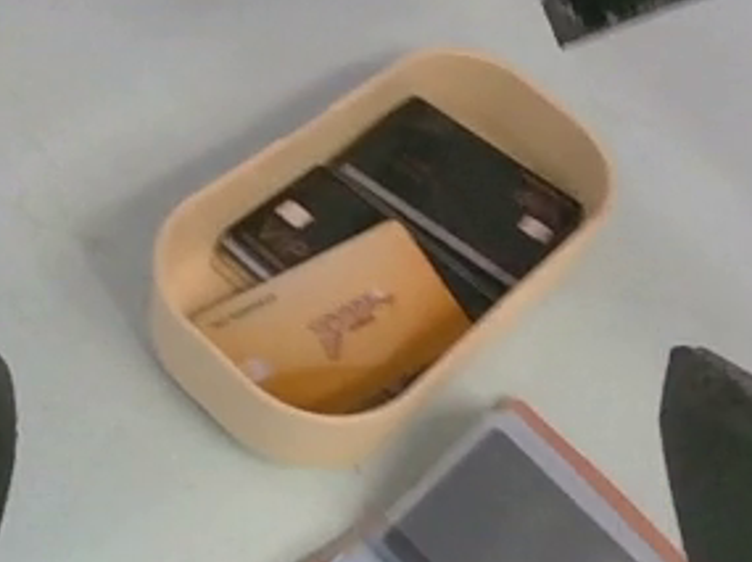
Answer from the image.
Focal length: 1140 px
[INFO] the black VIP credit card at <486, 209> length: 8.6 cm.
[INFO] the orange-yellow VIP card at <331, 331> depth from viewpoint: 40.0 cm.
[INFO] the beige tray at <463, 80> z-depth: 46.9 cm.
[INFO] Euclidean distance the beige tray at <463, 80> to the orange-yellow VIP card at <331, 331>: 13.1 cm.
